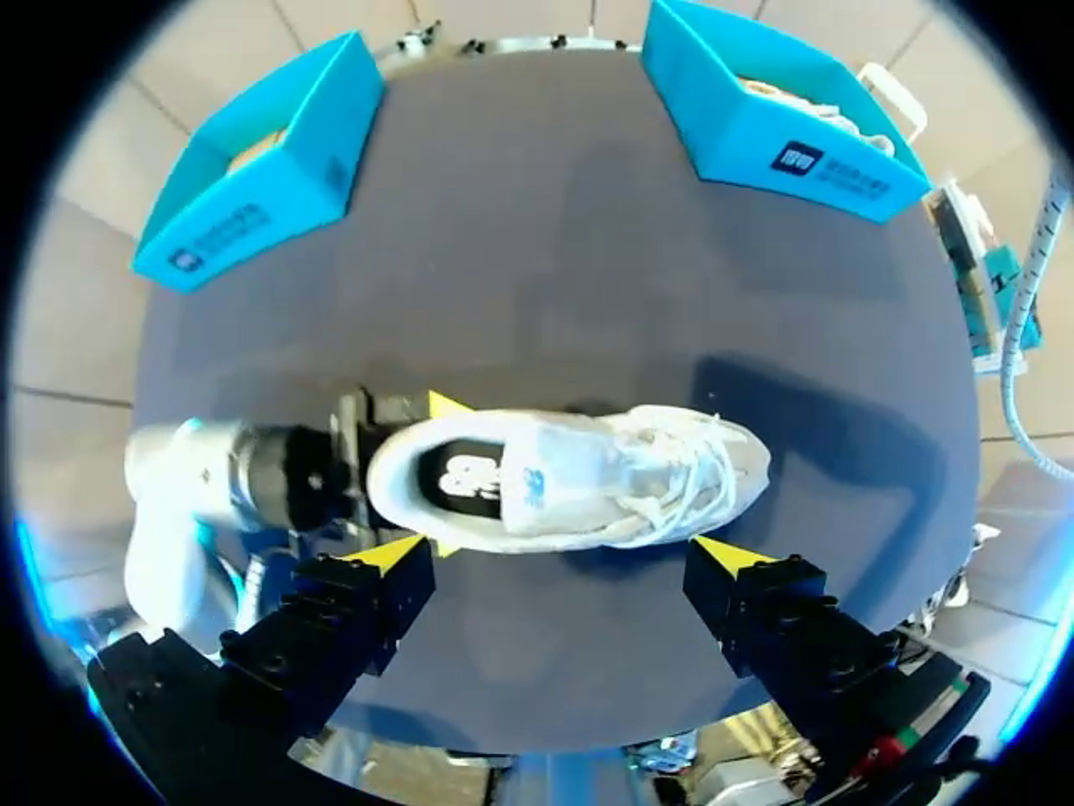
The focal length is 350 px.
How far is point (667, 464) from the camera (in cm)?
20.4
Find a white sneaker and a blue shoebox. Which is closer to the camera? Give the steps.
White sneaker: at (505, 482), depth ~ 19.8 cm
Blue shoebox: at (744, 138), depth ~ 23.5 cm
Comparison: 19.8 < 23.5
Closer: white sneaker
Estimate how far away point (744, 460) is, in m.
0.230
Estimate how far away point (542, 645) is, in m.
0.279
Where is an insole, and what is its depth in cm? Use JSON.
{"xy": [457, 471], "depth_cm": 25.0}
